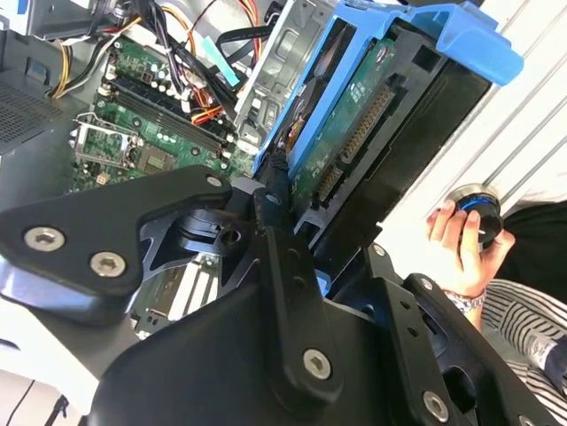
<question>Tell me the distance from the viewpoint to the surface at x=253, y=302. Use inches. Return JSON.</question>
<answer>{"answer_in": 3.1}</answer>
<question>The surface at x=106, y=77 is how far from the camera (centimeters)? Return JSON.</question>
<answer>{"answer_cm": 36.9}</answer>
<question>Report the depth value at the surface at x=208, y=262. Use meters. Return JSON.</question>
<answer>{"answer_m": 0.526}</answer>
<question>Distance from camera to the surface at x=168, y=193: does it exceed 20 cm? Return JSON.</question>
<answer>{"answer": false}</answer>
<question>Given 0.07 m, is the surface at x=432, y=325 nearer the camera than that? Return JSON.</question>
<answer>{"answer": false}</answer>
